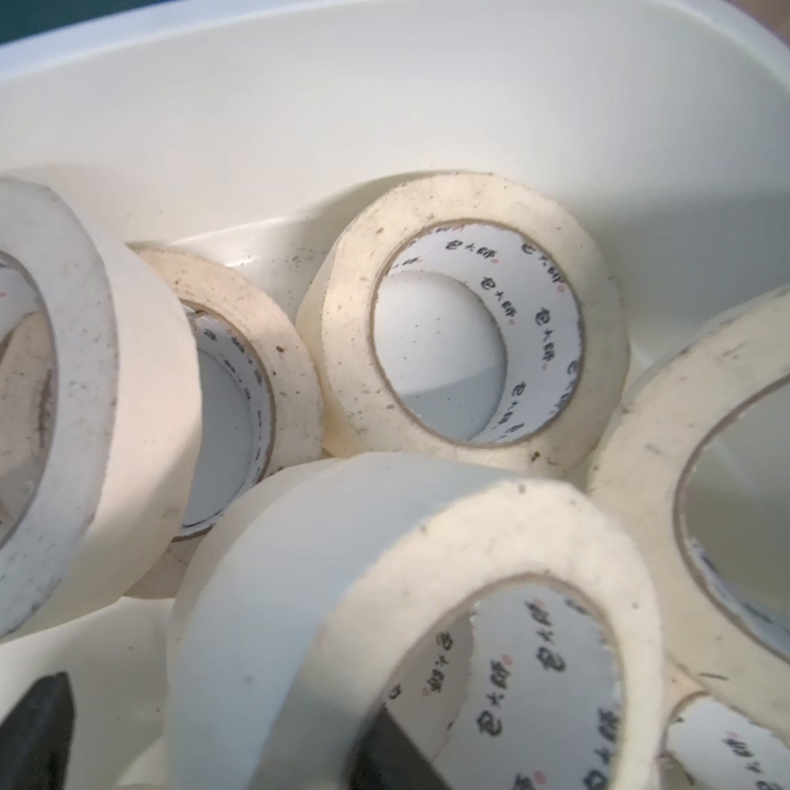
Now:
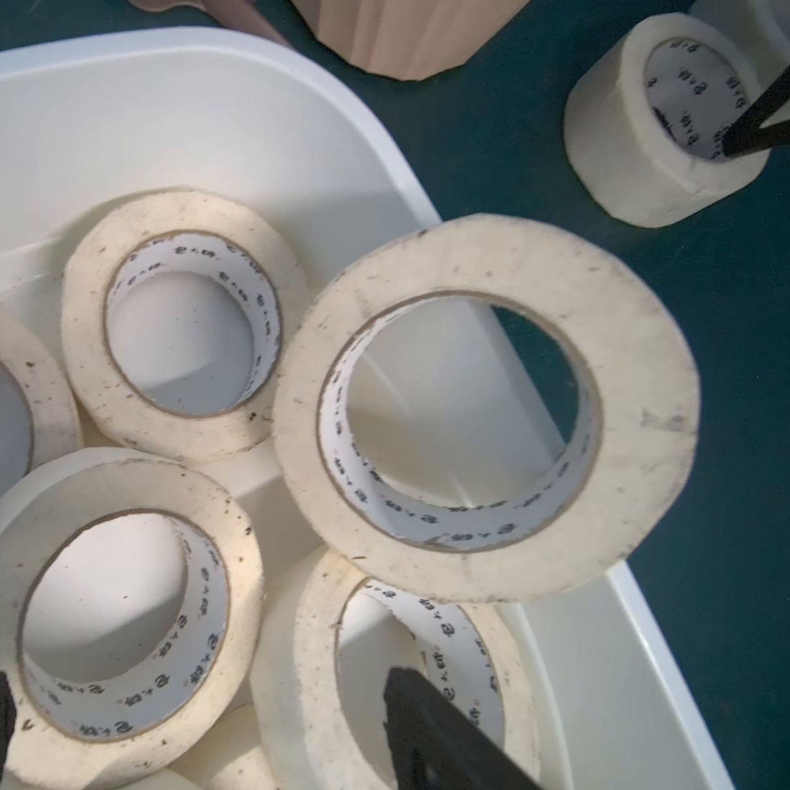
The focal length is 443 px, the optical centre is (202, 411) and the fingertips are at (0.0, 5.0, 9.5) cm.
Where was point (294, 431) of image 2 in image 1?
[632, 488]
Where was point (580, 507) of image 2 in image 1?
out of view
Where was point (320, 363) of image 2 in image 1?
[713, 404]
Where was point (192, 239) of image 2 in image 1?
[480, 232]
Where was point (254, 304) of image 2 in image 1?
[527, 320]
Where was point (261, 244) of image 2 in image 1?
[569, 247]
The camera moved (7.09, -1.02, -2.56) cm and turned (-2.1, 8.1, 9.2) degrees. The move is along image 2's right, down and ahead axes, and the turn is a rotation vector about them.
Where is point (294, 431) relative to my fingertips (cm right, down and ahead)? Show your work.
In image 1: (632, 488)
Lens distortion: small
With the camera's turn undone = (632, 488) rotated by (2.1, -8.1, -9.2) degrees = (528, 407)
Disparity in x = 528 − 294 = 234 px
Pixels from centre = 528 − 202 = 326 px
Depth = (focal length × move right − pixels from centre × move ahead) / disparity = (443 × 7.09 − 326 × (-2.56)) / 234 = (3140.87 − (-834.56)) / 234 = 3975.43 / 234 = 17.0 cm
Right of the camera = (x − centre x) × depth / focal length = (294 − 202) × 17.0 / 443 = 3.5 cm
Down from the camera = (y − centre y) × depth / focal length = (431 − 411) × 17.0 / 443 = 0.8 cm
Offset = (right, down, depth) − fingertips = (3.5, 0.8, 17.0) − (0.0, 5.0, 9.5) = (3.5, -4.2, 7.5) cm
Between the fingers? no
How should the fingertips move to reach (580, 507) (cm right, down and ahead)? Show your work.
In image 1: out of view, so can't triangulate
Depth by eye ≈ 12.8 cm
Right of the camera ≈ 11.0 cm
Down from the camera ≈ 2.6 cm
Offset = (right, down, depth) − fingertips = (11.0, 2.6, 12.8) − (0.0, 5.0, 9.5) = (11.0, -2.4, 3.3) cm
Between the fingers? no
